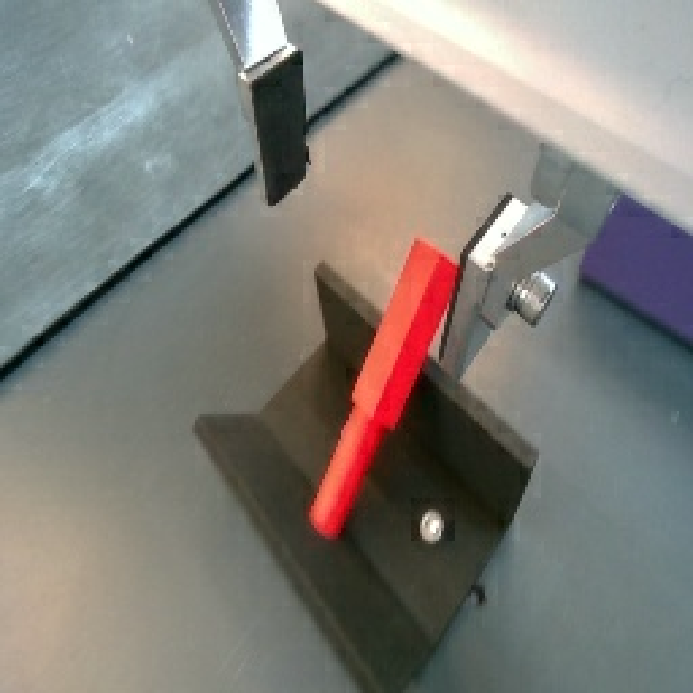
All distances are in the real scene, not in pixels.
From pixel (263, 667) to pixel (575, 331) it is 20.3 cm.
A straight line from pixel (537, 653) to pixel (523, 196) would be 21.4 cm long.
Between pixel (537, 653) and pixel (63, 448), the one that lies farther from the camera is pixel (63, 448).
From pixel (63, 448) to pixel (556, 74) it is 27.5 cm.
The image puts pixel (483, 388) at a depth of 22.4 cm.
